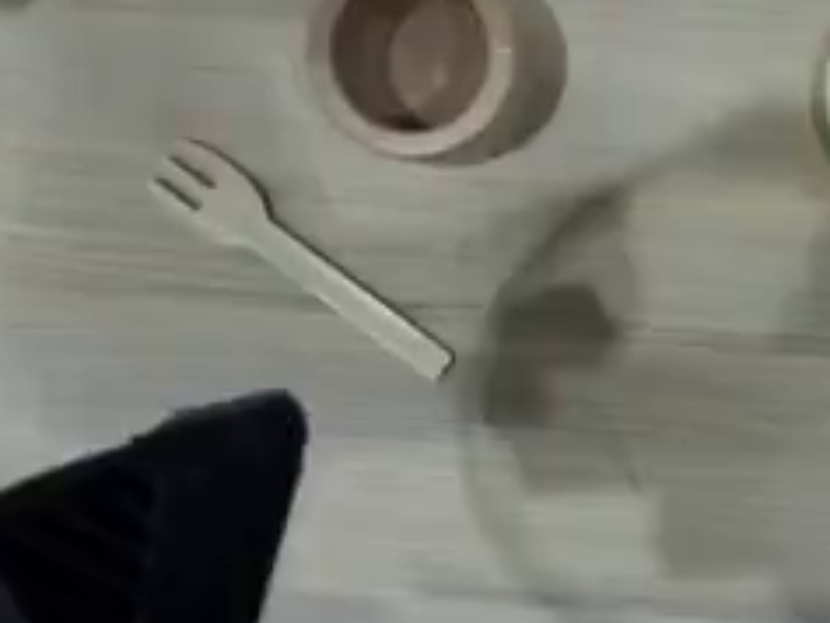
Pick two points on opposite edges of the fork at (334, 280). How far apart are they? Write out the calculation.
Actual span ≈ 11.5 cm
Edges: (164, 159), (452, 364)
Apparent span = √((452 - 164)² + (364 - 159)²) = 354 px
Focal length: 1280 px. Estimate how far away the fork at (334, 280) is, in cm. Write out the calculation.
Distance = focal length × actual span / apparent span = 1280 × 11.5 / 354 = 41.6 cm
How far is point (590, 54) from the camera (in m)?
0.404
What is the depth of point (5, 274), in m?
0.421
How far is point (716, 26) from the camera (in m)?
0.402
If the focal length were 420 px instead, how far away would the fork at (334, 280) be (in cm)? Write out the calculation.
Distance = focal length × actual span / apparent span = 420 × 11.5 / 354 = 13.6 cm
